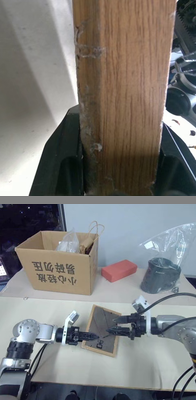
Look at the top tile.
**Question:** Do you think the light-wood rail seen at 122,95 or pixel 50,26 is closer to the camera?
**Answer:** light-wood rail seen at 122,95

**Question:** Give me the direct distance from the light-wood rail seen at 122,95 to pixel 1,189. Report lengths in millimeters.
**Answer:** 100

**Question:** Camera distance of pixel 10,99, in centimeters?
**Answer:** 11.4

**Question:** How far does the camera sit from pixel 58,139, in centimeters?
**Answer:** 6.8

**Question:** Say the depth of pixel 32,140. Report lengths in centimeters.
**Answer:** 12.7

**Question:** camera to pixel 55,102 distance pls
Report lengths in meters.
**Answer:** 0.158

